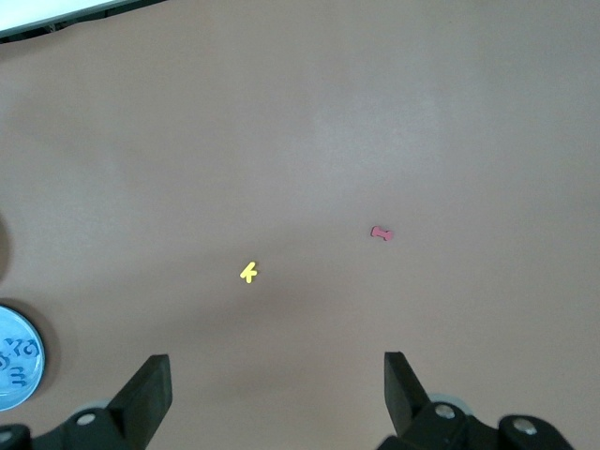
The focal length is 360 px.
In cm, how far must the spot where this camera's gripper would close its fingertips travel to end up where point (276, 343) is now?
49.6

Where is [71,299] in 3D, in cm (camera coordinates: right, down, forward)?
(-41.0, 13.0, 64.1)

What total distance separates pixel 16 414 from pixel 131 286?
337 mm

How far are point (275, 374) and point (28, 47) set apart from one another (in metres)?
0.693

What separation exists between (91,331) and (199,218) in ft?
0.944

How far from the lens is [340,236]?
61.2cm

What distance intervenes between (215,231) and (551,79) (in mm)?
600

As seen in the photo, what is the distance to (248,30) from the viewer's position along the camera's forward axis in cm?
58.1

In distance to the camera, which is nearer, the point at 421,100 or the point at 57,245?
the point at 421,100

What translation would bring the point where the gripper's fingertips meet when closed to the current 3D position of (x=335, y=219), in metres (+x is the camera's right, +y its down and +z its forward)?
(0.066, -0.071, 0.445)

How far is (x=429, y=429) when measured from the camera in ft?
0.317

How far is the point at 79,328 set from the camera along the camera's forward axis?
646mm

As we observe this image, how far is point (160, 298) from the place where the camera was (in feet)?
2.084

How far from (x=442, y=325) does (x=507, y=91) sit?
15.77 inches

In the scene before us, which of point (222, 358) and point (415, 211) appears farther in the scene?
point (222, 358)

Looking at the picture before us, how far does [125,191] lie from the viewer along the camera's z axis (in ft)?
2.025

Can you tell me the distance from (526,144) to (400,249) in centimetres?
26.4

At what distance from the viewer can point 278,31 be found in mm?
580

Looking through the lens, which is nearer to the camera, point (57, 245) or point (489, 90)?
point (489, 90)

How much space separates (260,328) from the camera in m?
0.635

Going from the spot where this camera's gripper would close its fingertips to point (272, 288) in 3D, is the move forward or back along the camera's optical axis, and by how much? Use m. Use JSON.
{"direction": "forward", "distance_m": 0.462}

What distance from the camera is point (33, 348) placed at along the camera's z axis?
64.5cm

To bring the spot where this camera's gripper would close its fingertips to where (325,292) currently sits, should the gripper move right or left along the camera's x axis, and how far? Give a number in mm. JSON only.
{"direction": "right", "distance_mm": 52}

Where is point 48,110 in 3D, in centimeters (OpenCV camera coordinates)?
(-42.9, -19.7, 60.7)

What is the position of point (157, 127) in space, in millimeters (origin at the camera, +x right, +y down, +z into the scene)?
(-241, -165, 604)
